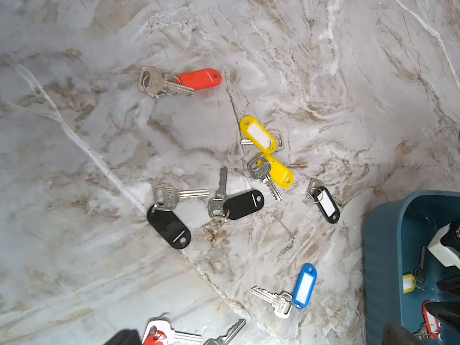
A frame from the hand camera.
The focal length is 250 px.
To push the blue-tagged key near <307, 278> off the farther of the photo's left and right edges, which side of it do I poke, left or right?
right
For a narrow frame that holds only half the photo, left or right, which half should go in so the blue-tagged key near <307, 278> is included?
right
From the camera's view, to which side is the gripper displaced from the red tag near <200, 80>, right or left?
right
